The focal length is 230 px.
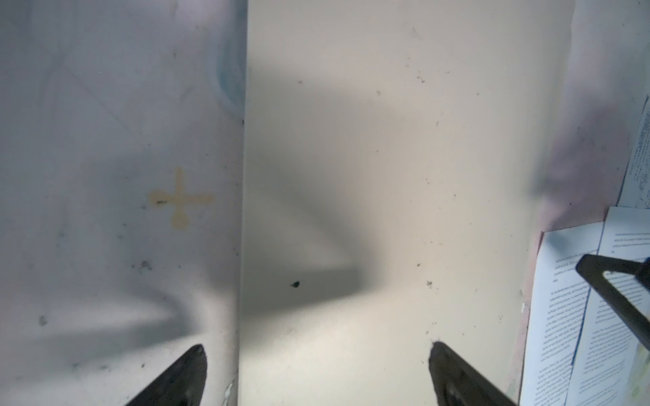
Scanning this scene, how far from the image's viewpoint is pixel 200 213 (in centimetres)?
10.0

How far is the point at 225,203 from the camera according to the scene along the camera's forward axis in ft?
0.340

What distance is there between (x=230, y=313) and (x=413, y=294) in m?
0.111

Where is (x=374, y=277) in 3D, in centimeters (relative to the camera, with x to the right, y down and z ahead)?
(3.5, 3.2, 13.4)

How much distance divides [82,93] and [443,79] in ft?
0.559

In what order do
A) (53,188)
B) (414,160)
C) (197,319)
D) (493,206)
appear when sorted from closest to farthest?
(53,188) → (197,319) → (414,160) → (493,206)

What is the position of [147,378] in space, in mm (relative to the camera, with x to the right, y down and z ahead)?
(-75, 65, 101)

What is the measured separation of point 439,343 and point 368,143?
0.092 metres

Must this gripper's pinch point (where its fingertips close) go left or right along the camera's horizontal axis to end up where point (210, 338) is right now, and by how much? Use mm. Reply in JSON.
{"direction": "left", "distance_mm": 50}

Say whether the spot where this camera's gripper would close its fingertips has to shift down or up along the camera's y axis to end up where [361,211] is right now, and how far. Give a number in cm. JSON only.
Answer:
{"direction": "up", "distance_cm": 5.5}

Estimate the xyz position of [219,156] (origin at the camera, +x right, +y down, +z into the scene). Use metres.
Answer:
(-0.043, -0.026, 0.100)

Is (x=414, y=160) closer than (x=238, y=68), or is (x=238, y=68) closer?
(x=238, y=68)

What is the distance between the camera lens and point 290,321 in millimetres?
122

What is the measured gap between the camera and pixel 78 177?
0.084 meters

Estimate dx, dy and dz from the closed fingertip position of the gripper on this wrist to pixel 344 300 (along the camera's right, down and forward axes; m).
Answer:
(0.017, -0.008, 0.036)

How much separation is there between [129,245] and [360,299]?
0.115 m

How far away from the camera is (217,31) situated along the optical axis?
3.67 inches

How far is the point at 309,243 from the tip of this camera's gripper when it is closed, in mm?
47

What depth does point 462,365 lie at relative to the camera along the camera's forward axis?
0.076m

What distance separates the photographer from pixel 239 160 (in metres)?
0.103

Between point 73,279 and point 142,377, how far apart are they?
4.9cm

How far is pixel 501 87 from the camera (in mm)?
154

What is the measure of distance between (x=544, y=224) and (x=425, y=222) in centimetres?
15.4

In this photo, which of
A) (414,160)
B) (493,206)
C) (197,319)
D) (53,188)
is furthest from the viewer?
(493,206)

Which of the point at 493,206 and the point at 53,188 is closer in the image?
the point at 53,188

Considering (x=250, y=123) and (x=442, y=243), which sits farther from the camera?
(x=442, y=243)

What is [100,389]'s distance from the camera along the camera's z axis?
95 mm
